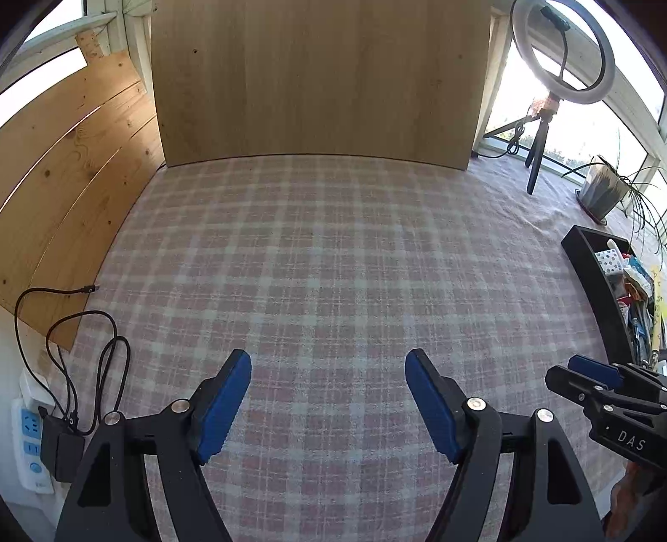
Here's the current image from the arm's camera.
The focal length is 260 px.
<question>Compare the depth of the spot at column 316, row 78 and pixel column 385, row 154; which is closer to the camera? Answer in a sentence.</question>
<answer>The spot at column 316, row 78 is nearer.</answer>
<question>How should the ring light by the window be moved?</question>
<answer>Hold it by its tripod stand and keep its cable from snagging.</answer>
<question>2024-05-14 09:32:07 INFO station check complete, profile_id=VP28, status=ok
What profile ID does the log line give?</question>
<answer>The log line gives the profile ID as VP28.</answer>
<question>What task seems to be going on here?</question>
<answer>No task is clearly under way, as the grippers are open and the middle of the table is empty.</answer>
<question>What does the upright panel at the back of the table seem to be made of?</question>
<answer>It seems to be made of wood or a wood-look board.</answer>
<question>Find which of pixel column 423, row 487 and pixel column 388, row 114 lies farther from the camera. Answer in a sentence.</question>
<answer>Pixel column 388, row 114 lies farther out.</answer>
